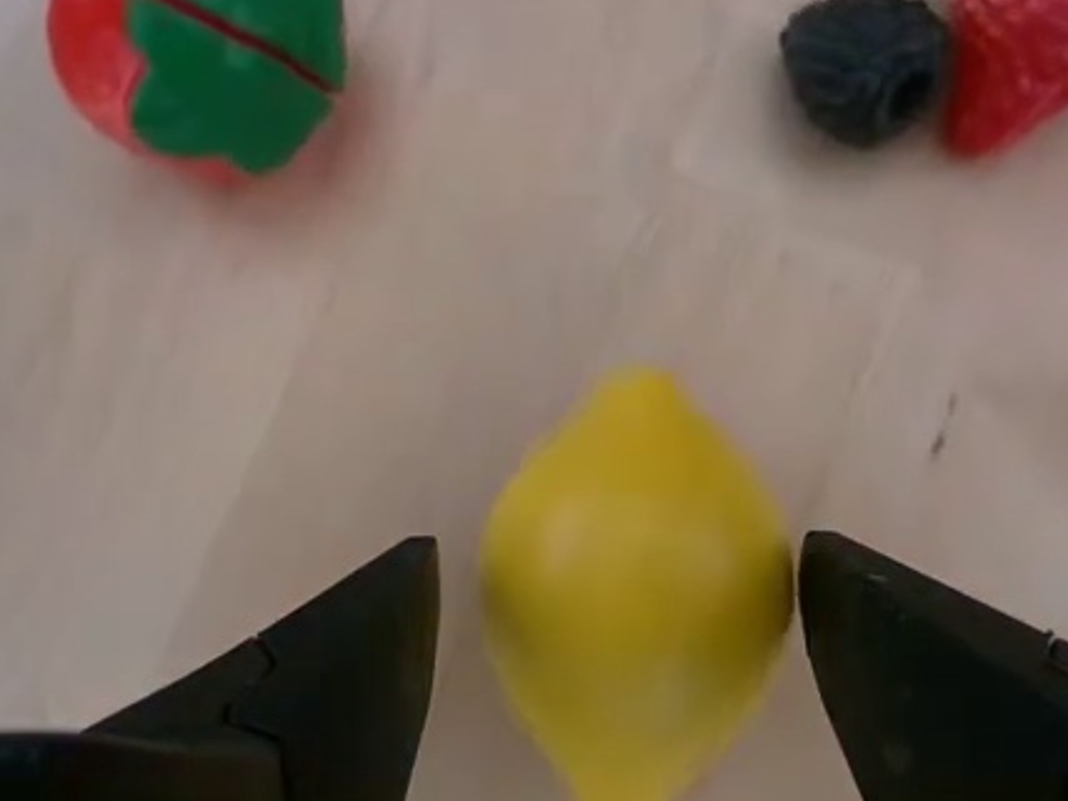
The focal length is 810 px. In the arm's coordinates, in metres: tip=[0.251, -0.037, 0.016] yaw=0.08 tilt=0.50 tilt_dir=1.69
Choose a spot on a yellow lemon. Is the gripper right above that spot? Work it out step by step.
Yellow lemon: at (639, 589)
Going straight down, the gripper lands at: (602, 572)
Offset right in the image ≈ 0.004 m
Offset up in the image ≈ -0.001 m
Image right, in the arm's axes = (cos(yaw), sin(yaw)) = (cos(0.08), sin(0.08)) = (0.997, 0.080)
Image up, in the arm's axes = (-sin(yaw), cos(yaw)) = (-0.080, 0.997)
Move = offset right · image right + offset up · image up = 0.004 · (0.997, 0.080) + (-0.001) · (-0.080, 0.997) = (0.004, -0.001) m
New position = tip + move = (0.251, -0.037) + (0.004, -0.001) = (0.255, -0.038) m
Length of the move = √(0.004² + (-0.001)²) = 0.004 m
Lined up (within 0.02 m)? 0.004 < 0.02, so yes
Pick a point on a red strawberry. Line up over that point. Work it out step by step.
Red strawberry: at (1051, 51)
Going straight down, the gripper lands at: (602, 572)
Offset right in the image ≈ 0.069 m
Offset up in the image ≈ 0.078 m
Image right, in the arm's axes = (cos(yaw), sin(yaw)) = (cos(0.08), sin(0.08)) = (0.997, 0.080)
Image up, in the arm's axes = (-sin(yaw), cos(yaw)) = (-0.080, 0.997)
Move = offset right · image right + offset up · image up = 0.069 · (0.997, 0.080) + 0.078 · (-0.080, 0.997) = (0.063, 0.083) m
New position = tip + move = (0.251, -0.037) + (0.063, 0.083) = (0.314, 0.046) m
Length of the move = √(0.063² + 0.083²) = 0.104 m
Lined up already (within 0.02 m)? 0.104 ≥ 0.02, so no
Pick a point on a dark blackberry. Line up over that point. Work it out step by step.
Dark blackberry: at (869, 66)
Going straight down, the gripper lands at: (602, 572)
Offset right in the image ≈ 0.044 m
Offset up in the image ≈ 0.079 m
Image right, in the arm's axes = (cos(yaw), sin(yaw)) = (cos(0.08), sin(0.08)) = (0.997, 0.080)
Image up, in the arm's axes = (-sin(yaw), cos(yaw)) = (-0.080, 0.997)
Move = offset right · image right + offset up · image up = 0.044 · (0.997, 0.080) + 0.079 · (-0.080, 0.997) = (0.038, 0.082) m
New position = tip + move = (0.251, -0.037) + (0.038, 0.082) = (0.289, 0.045) m
Length of the move = √(0.038² + 0.082²) = 0.090 m
Lined up already (within 0.02 m)? 0.090 ≥ 0.02, so no
